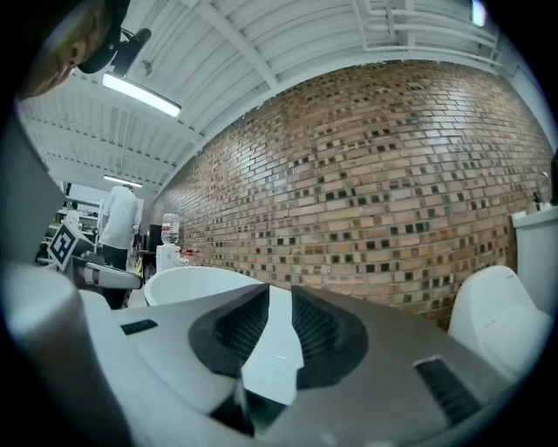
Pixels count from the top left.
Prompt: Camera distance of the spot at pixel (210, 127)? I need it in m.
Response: around 1.821 m

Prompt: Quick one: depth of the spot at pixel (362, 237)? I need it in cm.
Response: around 61.9 cm

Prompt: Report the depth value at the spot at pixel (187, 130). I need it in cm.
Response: around 176.3 cm

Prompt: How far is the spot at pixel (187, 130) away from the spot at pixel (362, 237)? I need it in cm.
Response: around 288.9 cm

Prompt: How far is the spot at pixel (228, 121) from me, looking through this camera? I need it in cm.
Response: around 148.0 cm

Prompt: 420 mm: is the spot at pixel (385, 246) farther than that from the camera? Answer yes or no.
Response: yes

